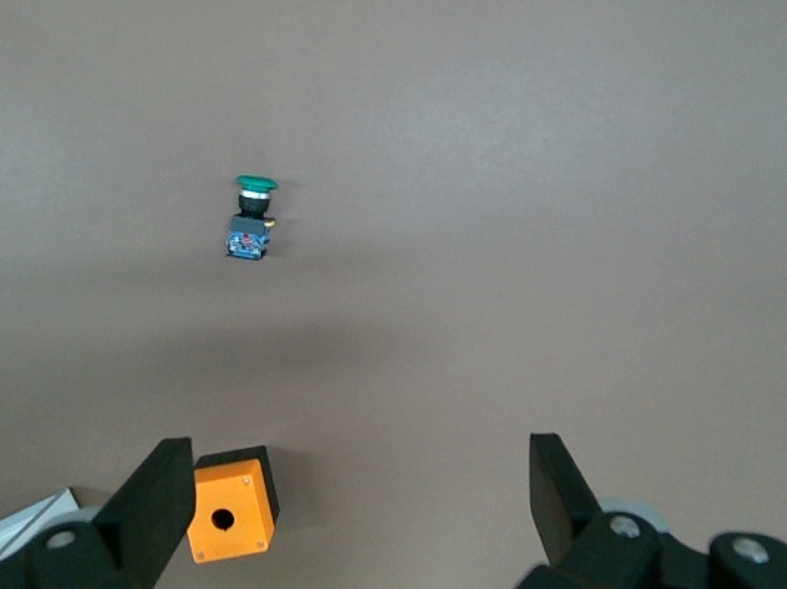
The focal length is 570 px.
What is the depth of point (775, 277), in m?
0.581
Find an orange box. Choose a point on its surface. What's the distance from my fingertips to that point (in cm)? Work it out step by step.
Where the fingertips would meet: pixel (362, 445), depth ≈ 16.4 cm
Orange box: pixel (238, 504), depth ≈ 53.1 cm
Forward = object depth - fingertip depth = 53.1 - 16.4 = 36.7 cm
Right of the fingertips ≈ -14.1 cm
Down from the fingertips ≈ 19.0 cm
Straight-line distance = √(forward² + right² + down²) = √(36.7² + (-14.1)² + 19.0²) = 43.7 cm
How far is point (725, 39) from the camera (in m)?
0.558
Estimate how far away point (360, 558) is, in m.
0.605
